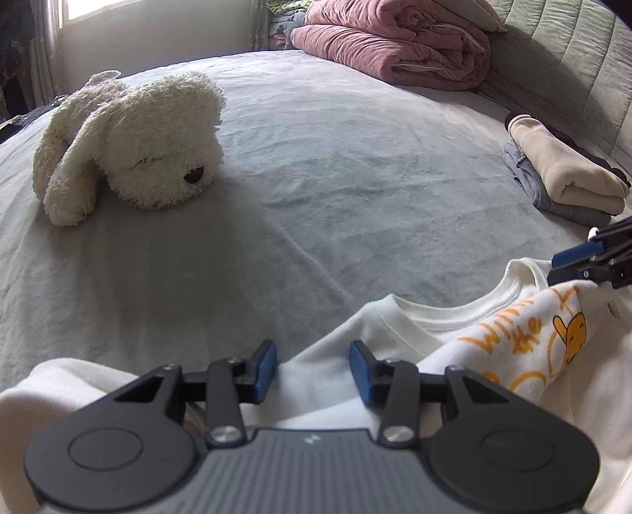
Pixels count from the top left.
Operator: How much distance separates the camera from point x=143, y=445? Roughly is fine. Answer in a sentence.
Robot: Point x=143, y=445 has a depth from the camera of 5 cm.
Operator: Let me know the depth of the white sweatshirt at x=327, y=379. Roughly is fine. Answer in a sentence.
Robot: Seen from the camera, the white sweatshirt at x=327, y=379 lies at a depth of 14 cm.
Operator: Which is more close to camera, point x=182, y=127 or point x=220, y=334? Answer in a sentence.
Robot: Of point x=182, y=127 and point x=220, y=334, the one in front from the camera's view is point x=220, y=334.
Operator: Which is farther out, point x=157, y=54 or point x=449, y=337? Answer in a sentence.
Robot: Comparing point x=157, y=54 with point x=449, y=337, the object at greater depth is point x=157, y=54.
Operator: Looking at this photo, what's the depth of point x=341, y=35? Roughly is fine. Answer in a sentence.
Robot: The distance from the camera to point x=341, y=35 comes out to 72 cm.
